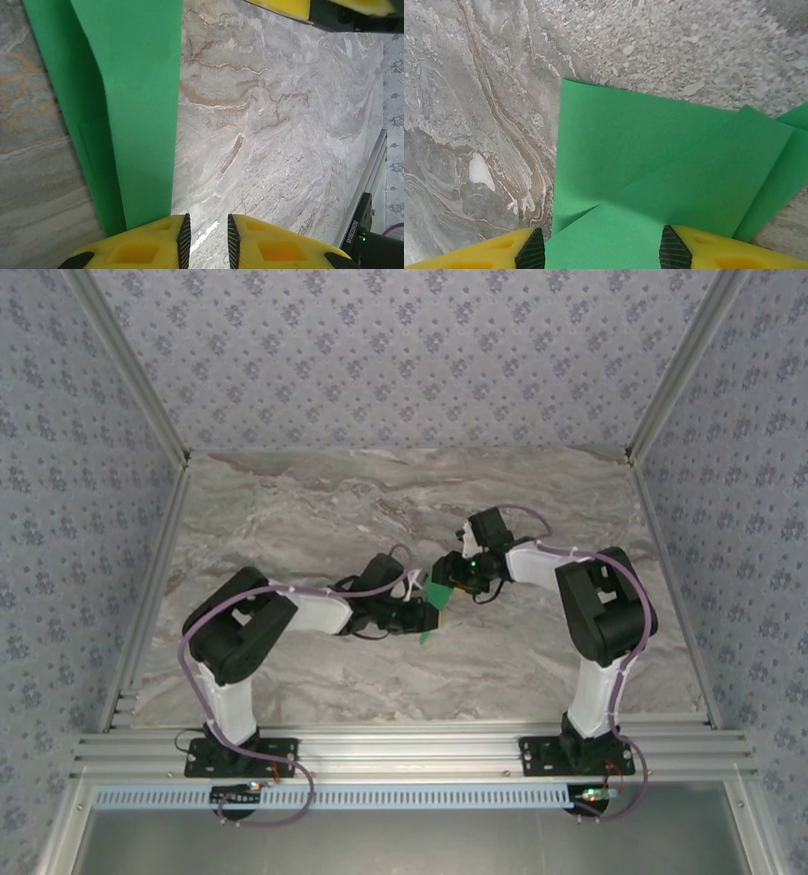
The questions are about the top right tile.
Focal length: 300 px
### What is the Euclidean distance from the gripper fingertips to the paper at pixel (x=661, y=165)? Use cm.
approx. 3.0 cm

